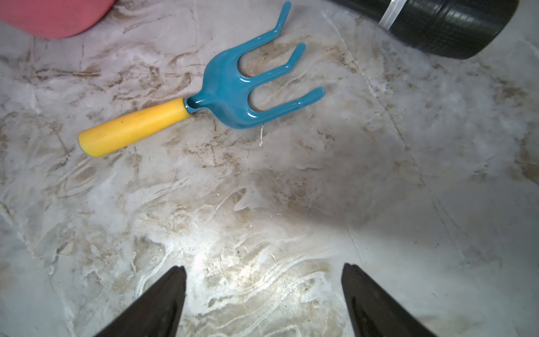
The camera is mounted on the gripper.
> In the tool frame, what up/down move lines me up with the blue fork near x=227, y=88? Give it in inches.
Up: 2.8 inches
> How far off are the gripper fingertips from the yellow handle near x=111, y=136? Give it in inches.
6.9 inches
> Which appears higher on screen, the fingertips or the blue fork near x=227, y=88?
The blue fork near x=227, y=88
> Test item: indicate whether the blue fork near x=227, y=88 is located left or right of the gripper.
Left
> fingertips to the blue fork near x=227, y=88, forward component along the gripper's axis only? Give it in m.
0.116 meters
